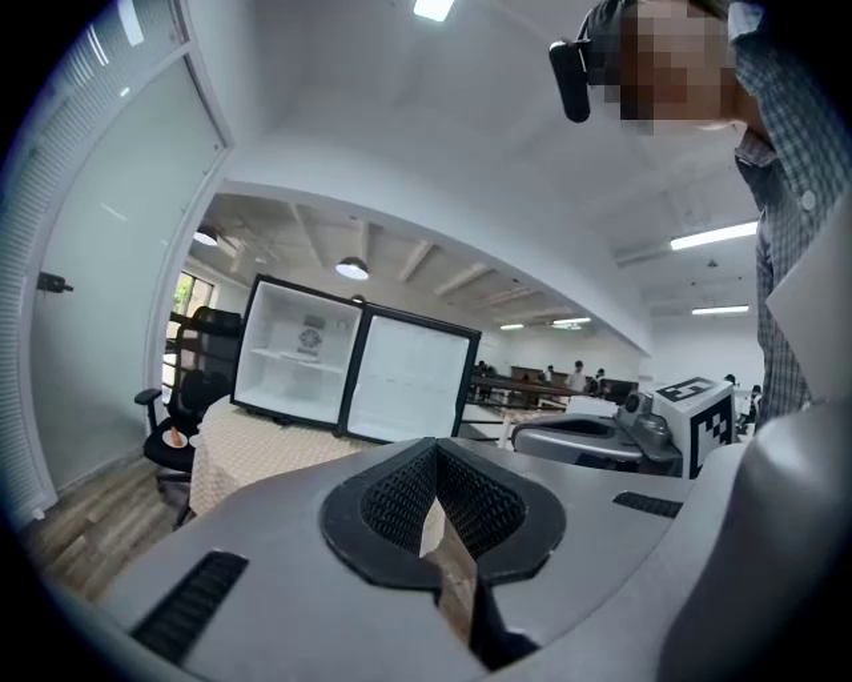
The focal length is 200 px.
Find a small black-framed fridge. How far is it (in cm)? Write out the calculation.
Location: (413, 362)
Edges: (350, 368), (466, 395)
Size in the image = √((466 - 350)² + (395 - 368)²) = 119 px
Physical size ≈ 39.4 cm
Depth = focal length × physical size / size in the image = 200 × 39.4 / 119 = 66.2 cm
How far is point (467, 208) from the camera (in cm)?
173.8
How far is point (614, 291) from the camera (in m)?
2.729
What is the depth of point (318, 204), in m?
1.394
